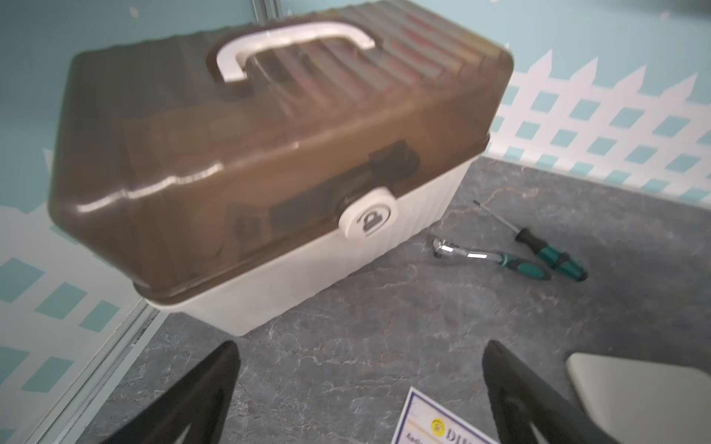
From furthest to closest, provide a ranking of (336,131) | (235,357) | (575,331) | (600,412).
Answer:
(575,331) > (600,412) > (336,131) > (235,357)

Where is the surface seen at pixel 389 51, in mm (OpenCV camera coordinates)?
(24, -121, 195)

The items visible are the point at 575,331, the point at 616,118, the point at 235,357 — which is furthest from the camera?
the point at 616,118

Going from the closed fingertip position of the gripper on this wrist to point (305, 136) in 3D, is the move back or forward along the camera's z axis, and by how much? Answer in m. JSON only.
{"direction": "forward", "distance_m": 0.047}

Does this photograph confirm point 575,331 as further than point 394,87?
Yes

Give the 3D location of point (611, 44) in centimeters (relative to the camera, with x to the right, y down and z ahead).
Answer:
(34.6, -21.9, 33.9)

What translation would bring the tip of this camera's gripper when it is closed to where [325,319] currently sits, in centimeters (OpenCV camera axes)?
(-3.9, 6.3, 19.4)

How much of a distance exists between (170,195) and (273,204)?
5.2 centimetres

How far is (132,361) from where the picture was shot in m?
0.261

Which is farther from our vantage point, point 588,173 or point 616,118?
point 588,173

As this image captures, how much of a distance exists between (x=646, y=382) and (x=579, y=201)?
0.244 meters

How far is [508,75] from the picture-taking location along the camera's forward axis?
0.202 metres

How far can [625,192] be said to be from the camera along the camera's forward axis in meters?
0.421

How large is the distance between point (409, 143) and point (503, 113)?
356 millimetres

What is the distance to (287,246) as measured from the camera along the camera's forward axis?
0.186 meters

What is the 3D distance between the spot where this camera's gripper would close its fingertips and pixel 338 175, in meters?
0.107

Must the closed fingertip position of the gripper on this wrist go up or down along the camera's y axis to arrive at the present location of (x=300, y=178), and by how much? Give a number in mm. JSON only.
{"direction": "up", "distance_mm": 72}

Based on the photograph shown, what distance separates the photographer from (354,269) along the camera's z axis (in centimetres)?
30.5

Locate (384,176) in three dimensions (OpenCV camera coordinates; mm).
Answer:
(21, -29, 196)

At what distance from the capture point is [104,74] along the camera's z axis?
0.162 metres

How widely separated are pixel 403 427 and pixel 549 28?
1.640ft

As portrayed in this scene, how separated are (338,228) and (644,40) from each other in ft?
1.544

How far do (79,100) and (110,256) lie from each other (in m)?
0.094

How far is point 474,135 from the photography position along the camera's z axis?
230 mm

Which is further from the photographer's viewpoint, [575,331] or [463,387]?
[575,331]

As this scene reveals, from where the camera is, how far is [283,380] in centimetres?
25.4

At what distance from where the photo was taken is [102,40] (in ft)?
0.779
